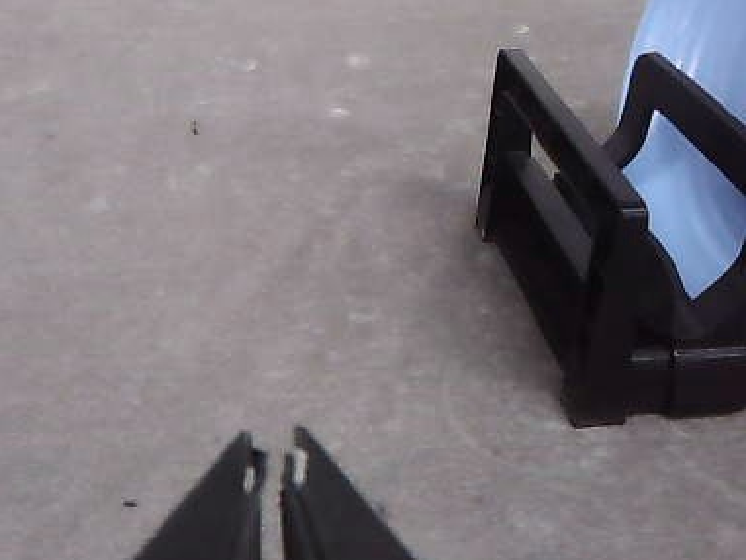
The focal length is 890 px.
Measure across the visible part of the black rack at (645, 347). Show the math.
True span ≈ 13.1 cm
Edges: (656, 53), (685, 416)
Span in pixels = √((685 - 656)² + (416 - 53)²) = 364 px
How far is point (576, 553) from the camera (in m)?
0.24
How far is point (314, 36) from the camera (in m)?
0.57
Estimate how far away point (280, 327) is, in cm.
32.5
